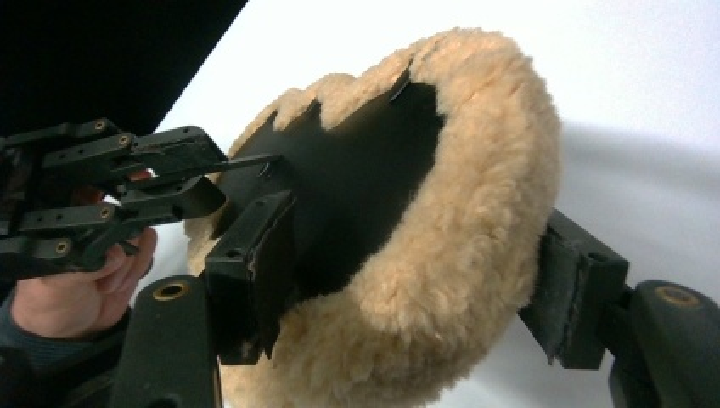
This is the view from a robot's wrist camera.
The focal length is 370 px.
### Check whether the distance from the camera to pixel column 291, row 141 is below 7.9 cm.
No.

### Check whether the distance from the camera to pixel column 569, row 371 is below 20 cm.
Yes.

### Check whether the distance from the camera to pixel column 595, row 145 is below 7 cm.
No.

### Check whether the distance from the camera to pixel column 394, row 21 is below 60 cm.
Yes.

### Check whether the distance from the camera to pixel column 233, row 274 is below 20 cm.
Yes.

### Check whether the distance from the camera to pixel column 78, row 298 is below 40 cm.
Yes.

